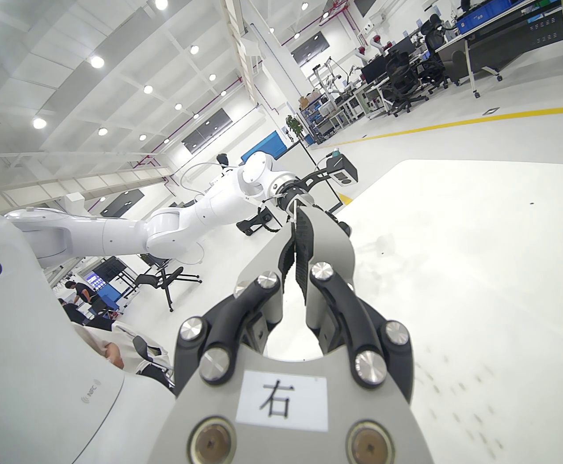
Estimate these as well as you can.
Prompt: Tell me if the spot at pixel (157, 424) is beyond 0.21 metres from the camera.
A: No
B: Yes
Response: B

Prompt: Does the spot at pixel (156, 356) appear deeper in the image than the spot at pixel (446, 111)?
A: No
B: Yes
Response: A

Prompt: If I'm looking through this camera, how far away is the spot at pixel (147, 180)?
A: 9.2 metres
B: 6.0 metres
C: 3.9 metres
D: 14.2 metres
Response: B

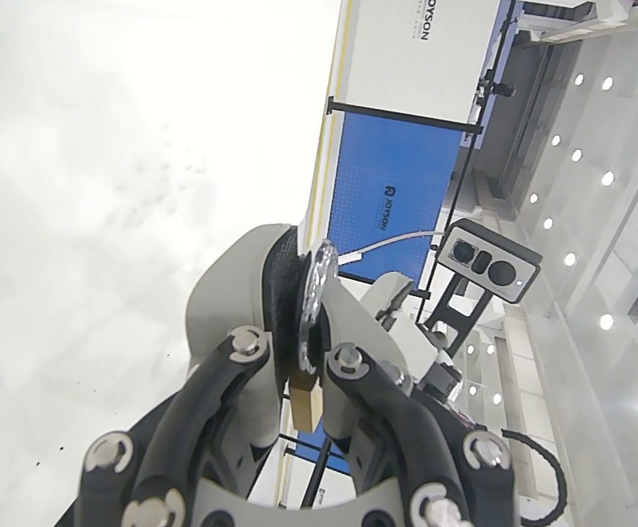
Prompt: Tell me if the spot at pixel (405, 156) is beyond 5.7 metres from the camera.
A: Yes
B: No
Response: B

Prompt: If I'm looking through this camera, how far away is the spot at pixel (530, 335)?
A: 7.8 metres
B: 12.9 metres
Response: A

